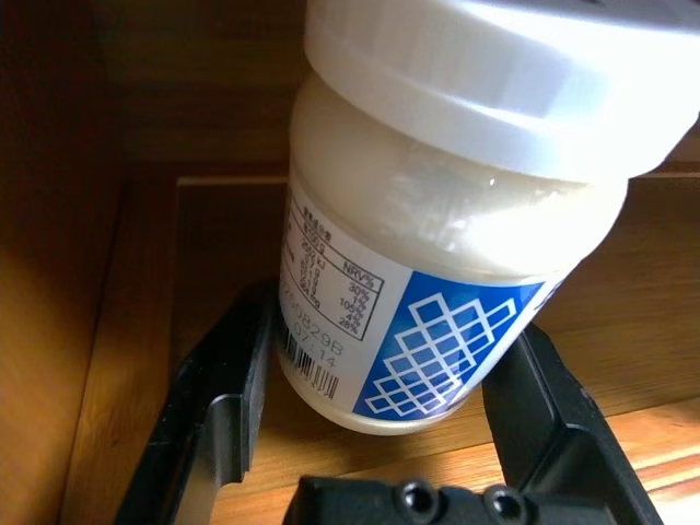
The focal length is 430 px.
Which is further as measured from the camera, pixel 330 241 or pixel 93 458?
pixel 93 458

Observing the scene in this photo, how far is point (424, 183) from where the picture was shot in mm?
56

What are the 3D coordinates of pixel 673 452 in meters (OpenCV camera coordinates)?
(0.097, 0.056, 0.127)

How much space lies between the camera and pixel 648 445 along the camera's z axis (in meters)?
0.128

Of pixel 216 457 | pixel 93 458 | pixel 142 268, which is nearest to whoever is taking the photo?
pixel 216 457

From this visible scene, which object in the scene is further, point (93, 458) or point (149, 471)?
point (93, 458)

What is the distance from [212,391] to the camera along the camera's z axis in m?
0.070

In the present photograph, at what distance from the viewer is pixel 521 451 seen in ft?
0.270

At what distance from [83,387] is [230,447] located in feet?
0.212

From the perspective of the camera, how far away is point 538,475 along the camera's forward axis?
0.255 ft

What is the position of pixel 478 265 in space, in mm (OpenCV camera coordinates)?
(18, 0, 61)

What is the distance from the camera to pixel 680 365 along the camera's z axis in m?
0.151

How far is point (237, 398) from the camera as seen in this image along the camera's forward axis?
7.0 cm

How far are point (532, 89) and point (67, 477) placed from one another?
0.124 meters

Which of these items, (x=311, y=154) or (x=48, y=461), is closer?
(x=311, y=154)

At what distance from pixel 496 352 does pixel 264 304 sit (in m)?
0.047

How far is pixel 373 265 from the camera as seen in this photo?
6.4 cm

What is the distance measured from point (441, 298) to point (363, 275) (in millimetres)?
12

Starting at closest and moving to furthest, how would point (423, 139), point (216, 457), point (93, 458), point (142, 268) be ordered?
point (423, 139)
point (216, 457)
point (93, 458)
point (142, 268)

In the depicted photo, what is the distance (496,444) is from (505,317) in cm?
4.0

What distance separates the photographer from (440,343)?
7.3cm

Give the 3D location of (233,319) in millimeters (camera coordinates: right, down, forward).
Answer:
(-23, 11, 85)
